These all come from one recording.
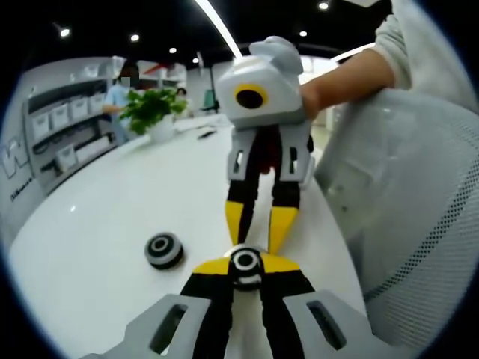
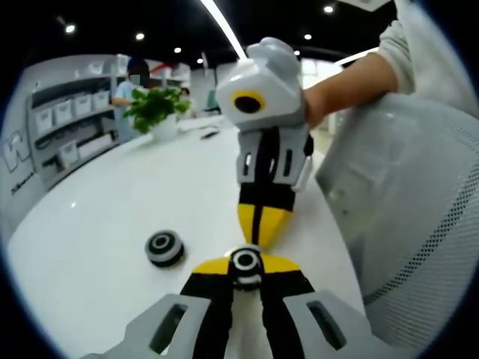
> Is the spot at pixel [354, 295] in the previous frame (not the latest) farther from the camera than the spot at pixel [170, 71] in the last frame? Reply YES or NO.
NO.
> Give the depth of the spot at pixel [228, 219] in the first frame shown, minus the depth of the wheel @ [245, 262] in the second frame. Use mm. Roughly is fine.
27
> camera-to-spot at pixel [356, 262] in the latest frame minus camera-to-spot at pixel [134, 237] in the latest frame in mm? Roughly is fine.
-35
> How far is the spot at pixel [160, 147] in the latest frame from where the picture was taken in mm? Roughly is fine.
608
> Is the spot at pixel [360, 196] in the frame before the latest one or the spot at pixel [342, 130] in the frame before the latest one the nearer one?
spot at pixel [360, 196] in the frame before the latest one
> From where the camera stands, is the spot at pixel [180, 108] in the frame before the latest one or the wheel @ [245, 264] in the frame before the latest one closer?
wheel @ [245, 264] in the frame before the latest one
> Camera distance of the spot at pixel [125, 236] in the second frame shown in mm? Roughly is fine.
169
